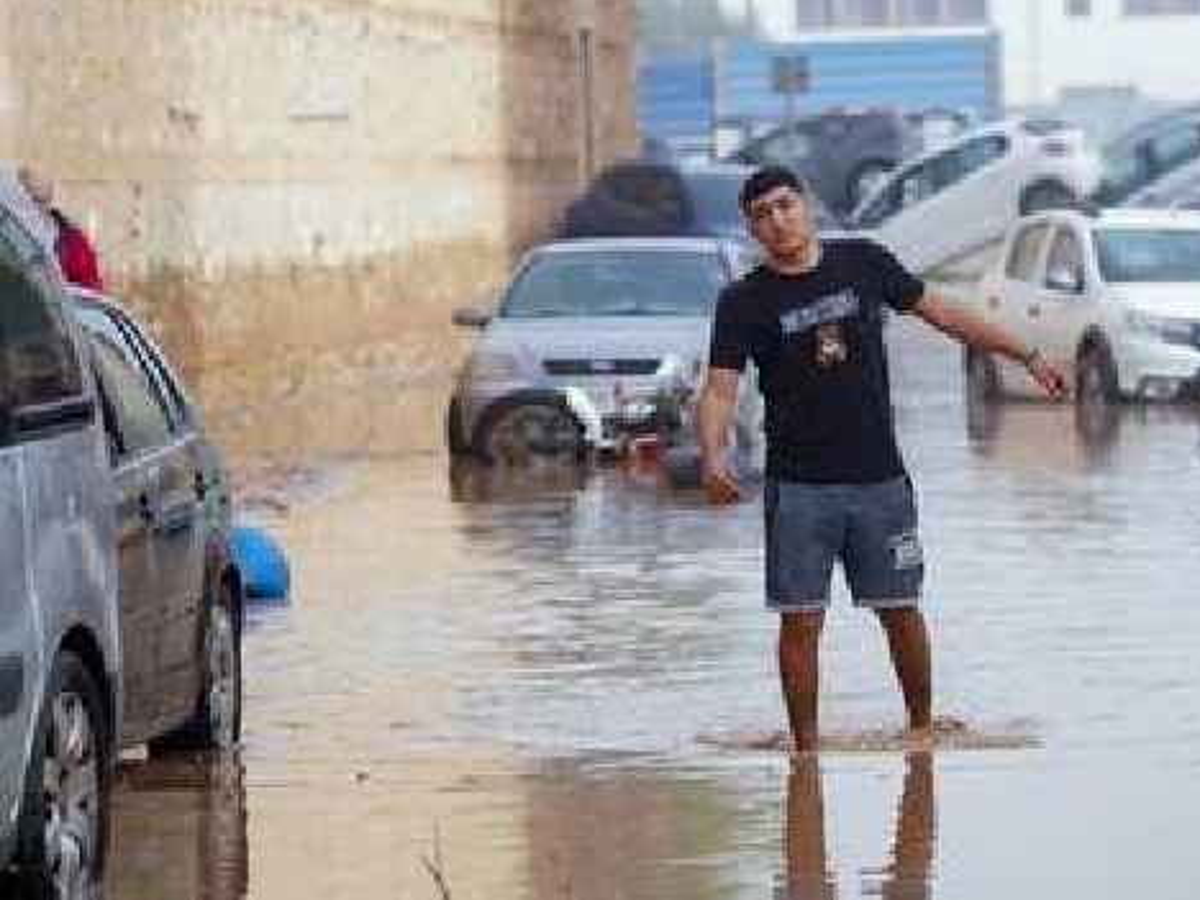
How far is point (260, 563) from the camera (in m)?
24.95
